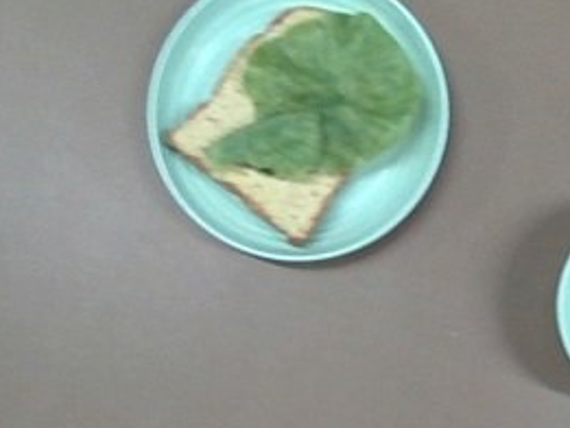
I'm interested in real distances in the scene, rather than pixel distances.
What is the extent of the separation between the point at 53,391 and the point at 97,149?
17.1cm

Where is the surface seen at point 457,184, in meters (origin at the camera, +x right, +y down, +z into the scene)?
(0.119, -0.019, 0.585)

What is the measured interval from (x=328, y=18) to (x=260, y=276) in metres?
0.18

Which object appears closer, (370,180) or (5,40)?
(370,180)

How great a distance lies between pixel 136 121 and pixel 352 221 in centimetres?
16.6

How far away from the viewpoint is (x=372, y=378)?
570 millimetres

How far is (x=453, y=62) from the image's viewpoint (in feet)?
1.96

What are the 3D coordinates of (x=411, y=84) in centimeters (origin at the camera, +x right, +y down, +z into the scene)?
(8.4, -8.4, 57.1)

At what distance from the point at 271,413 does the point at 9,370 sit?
0.18m

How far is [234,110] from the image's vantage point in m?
0.58

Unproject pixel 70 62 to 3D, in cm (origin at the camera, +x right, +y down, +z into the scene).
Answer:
(-14.8, -10.3, 61.7)

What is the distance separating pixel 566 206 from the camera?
0.58 m

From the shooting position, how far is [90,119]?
61.1 centimetres

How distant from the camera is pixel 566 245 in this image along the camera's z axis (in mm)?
573

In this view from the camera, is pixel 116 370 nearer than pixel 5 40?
Yes

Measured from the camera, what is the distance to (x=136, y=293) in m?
0.59

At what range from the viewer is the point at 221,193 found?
59.2 centimetres

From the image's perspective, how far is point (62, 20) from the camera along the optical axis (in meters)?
0.62

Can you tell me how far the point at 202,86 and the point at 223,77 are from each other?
1.8 centimetres

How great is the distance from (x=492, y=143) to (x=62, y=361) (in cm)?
33.3
